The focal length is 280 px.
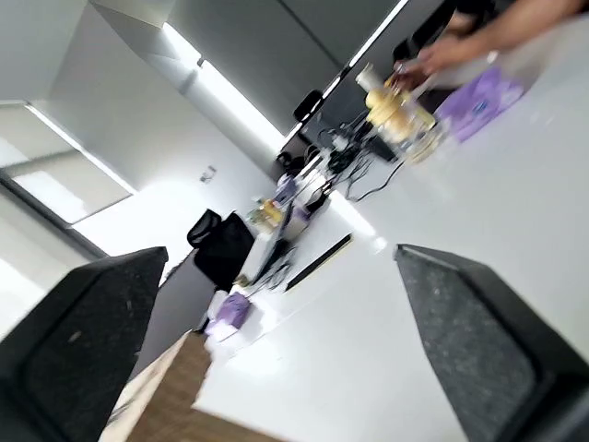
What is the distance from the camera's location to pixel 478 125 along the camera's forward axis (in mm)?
545

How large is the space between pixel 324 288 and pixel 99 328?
0.528 metres

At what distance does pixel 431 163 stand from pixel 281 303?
46.0 centimetres

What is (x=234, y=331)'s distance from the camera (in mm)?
767

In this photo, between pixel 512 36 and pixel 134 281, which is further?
pixel 512 36

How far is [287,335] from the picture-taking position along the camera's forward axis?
21.46 inches

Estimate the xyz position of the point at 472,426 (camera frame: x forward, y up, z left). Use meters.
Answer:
(0.061, -0.046, -0.040)

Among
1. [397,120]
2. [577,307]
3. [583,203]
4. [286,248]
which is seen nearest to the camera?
[577,307]

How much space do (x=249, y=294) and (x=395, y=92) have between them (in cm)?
70.5

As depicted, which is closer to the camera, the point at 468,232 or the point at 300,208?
the point at 468,232

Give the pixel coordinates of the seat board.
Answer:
[170,395]

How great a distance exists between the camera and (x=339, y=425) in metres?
0.306

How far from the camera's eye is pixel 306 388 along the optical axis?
0.393m

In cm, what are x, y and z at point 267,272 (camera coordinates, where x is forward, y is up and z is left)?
(94.6, -17.8, 9.2)

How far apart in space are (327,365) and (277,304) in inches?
12.18

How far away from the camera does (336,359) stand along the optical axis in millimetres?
388

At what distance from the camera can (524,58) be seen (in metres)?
0.606

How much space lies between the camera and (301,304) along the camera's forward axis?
0.593 meters
